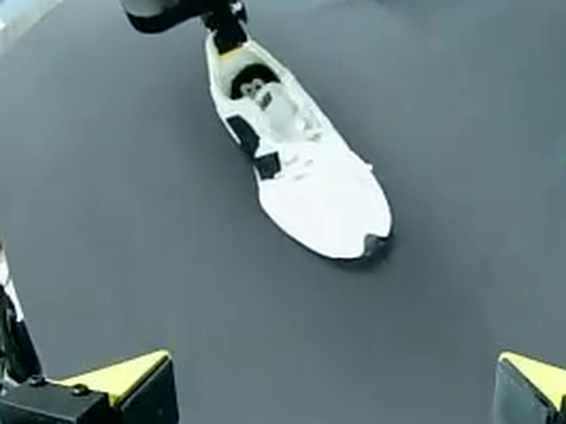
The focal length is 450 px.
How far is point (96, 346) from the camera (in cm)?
45.3
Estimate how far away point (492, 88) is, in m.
0.521
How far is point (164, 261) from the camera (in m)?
0.485
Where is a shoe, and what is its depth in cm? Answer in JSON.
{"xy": [320, 194], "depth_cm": 44.5}
